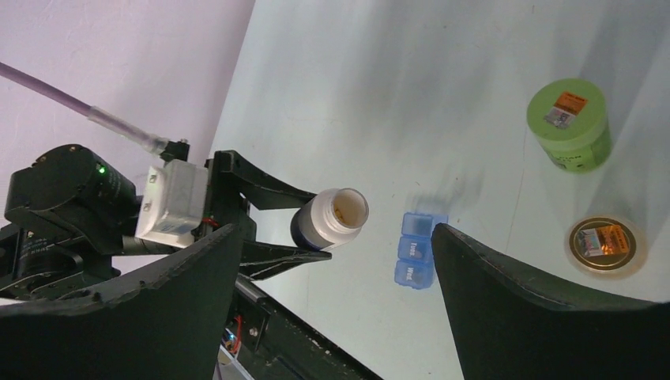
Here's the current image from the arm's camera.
Q1. How far away along the pointing direction is the white pill bottle from the gripper fingertips? Use cm. Number only.
A1. 7.7

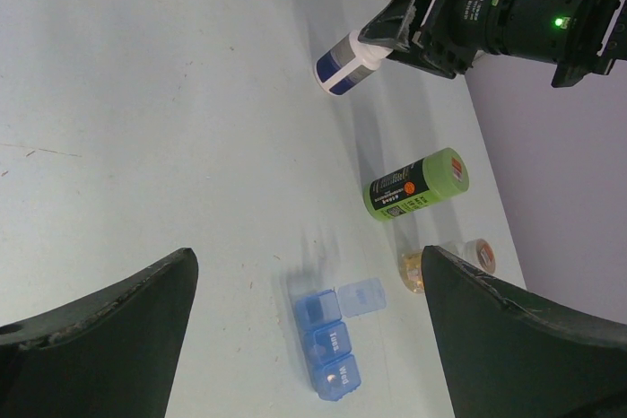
Q2. How far away along the pointing direction is the green bottle near <432, 179> from the gripper fingertips? Use cm. Number only.
A2. 19.1

